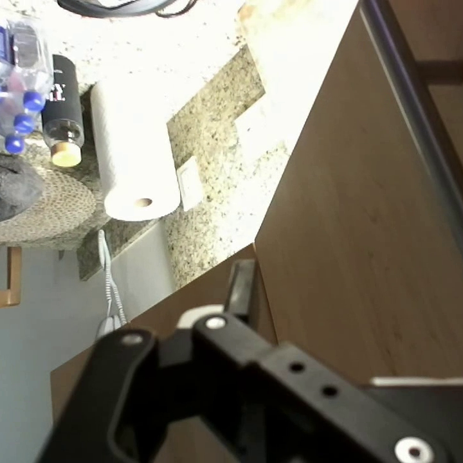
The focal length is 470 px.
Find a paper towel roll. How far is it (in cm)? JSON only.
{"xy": [136, 163], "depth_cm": 97.4}
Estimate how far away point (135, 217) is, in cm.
105.1
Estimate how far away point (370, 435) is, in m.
0.072
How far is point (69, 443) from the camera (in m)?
0.079
